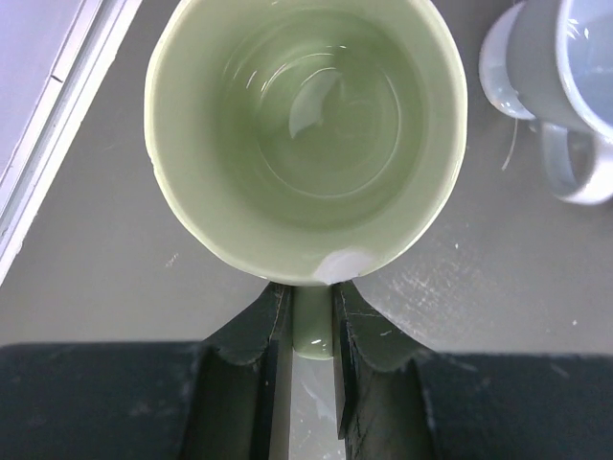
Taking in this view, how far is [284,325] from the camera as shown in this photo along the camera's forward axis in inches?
3.67

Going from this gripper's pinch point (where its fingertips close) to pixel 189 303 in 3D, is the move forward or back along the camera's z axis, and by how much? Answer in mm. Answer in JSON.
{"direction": "forward", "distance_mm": 114}

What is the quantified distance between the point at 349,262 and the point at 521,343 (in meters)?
0.214

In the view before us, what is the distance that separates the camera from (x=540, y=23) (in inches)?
5.36

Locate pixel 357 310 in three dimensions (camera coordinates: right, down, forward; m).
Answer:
(0.012, 0.021, 0.099)

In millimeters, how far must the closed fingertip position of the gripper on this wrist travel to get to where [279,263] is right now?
35

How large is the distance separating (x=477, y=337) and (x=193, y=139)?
9.32 inches

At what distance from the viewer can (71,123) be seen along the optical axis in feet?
0.763

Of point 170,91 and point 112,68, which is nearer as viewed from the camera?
point 170,91

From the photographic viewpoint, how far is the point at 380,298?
25.8 centimetres

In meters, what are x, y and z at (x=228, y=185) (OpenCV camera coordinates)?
(-0.029, -0.016, 0.130)

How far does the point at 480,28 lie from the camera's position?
0.691 feet

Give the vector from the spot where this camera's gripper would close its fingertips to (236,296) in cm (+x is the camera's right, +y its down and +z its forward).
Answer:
(-5.3, 2.7, 11.2)

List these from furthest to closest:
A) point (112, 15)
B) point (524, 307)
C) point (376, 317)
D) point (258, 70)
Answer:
point (524, 307), point (112, 15), point (258, 70), point (376, 317)

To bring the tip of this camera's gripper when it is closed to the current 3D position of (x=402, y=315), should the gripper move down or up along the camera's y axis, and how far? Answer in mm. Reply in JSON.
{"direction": "down", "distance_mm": 40}

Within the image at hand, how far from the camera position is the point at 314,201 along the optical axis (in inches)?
5.81

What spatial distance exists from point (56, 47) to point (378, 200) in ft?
0.719

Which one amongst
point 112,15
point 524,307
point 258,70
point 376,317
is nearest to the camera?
point 376,317

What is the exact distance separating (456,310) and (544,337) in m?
0.068

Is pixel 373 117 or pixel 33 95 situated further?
pixel 33 95

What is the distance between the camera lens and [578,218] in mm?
238

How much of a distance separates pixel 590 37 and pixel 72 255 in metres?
0.343

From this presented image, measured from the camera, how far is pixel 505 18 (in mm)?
201

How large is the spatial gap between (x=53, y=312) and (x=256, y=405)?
0.282 m

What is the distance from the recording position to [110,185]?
0.242 meters

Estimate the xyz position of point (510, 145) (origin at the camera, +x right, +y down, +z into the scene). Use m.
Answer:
(0.122, -0.052, 0.227)
